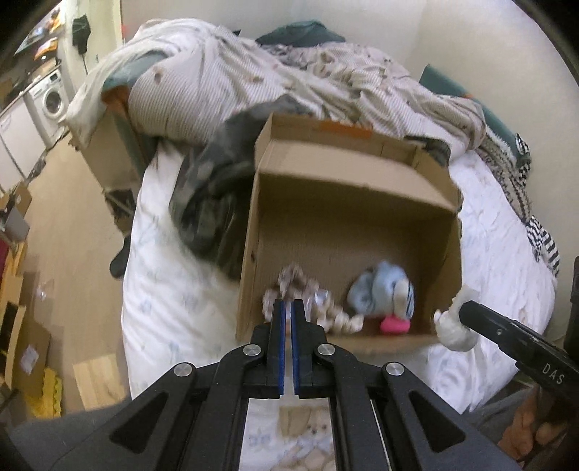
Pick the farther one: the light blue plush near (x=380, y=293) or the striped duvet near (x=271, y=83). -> That would be the striped duvet.
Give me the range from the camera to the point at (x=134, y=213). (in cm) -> Estimated at 75.5 centimeters.
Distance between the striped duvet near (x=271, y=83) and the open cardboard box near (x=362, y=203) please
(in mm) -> Close to 395 millimeters.
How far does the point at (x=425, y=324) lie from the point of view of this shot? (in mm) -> 290 millimeters, roughly.
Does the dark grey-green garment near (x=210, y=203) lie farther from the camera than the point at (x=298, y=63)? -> no
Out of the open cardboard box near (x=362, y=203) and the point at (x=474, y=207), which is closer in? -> The open cardboard box near (x=362, y=203) is closer.
